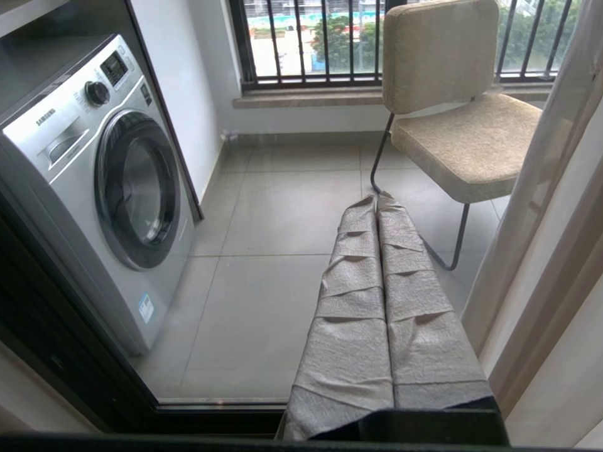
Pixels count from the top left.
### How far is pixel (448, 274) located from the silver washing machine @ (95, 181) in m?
roughly 1.04 m

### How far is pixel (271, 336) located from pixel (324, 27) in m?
roughly 1.22 m

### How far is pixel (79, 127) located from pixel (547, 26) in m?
roughly 1.72 m

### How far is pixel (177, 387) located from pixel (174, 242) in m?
roughly 0.44 m

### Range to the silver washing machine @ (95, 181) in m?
roughly 0.96 m

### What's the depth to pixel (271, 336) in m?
roughly 1.22 m

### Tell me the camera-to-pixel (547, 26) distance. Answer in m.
roughly 1.54 m

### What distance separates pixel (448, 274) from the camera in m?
roughly 1.29 m

